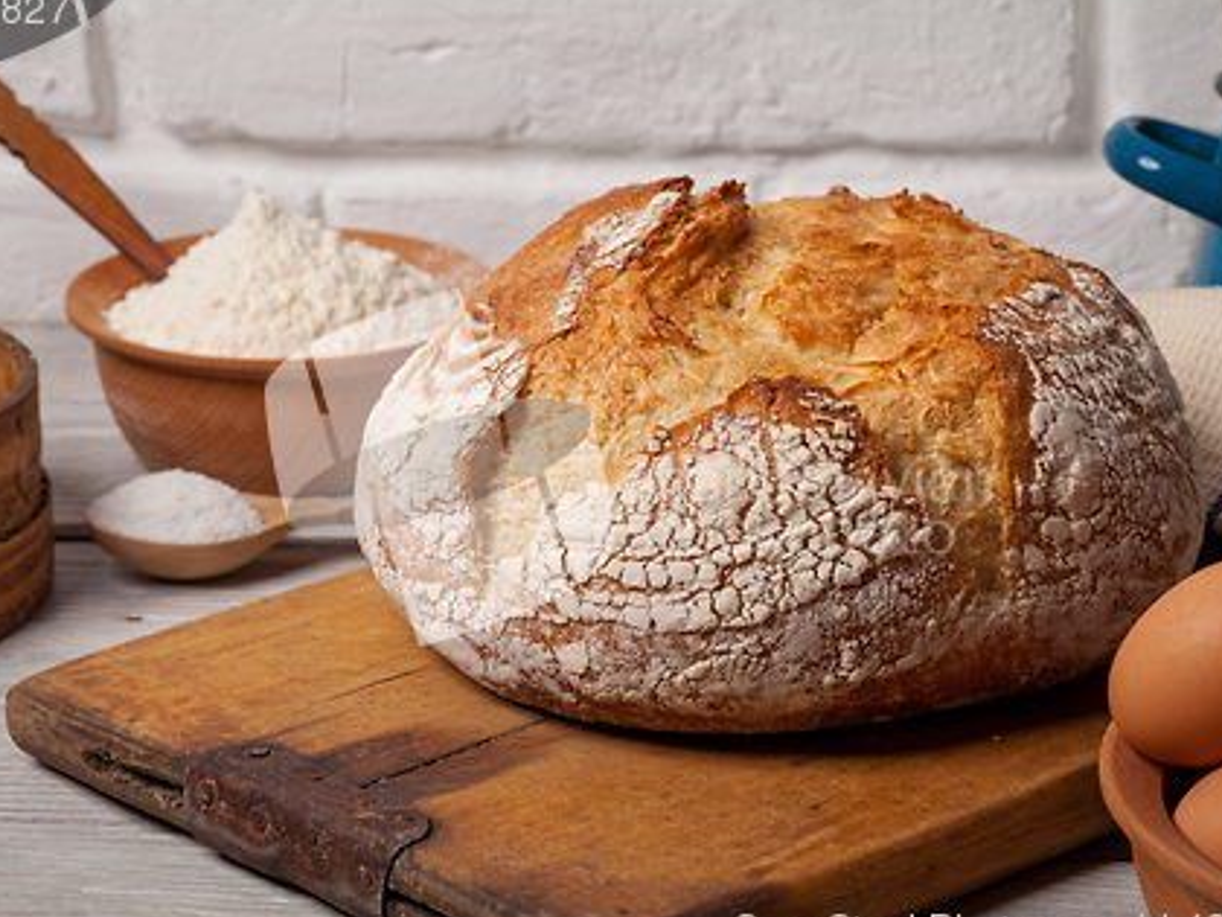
Which is bigger in real life, the crusty bread crust or the wooden bowl at column 208, row 385?
Answer:
crusty bread crust
Straight-line distance, the white flour in bowl at column 272, row 289 to the wooden cutting board at column 551, row 790 (centimeters)? Roughly is fine.
Answer:
30
I need the length of the white flour in bowl at column 272, row 289. Answer in centimeters. Roughly is fine.
Answer:
13
How far back from the lens is the wooden bowl at column 208, row 385 (centimeters)? Roughly is fine.
Answer:
86
Is the white flour in bowl at column 272, row 289 or the crusty bread crust the nearer one?
Answer:
crusty bread crust
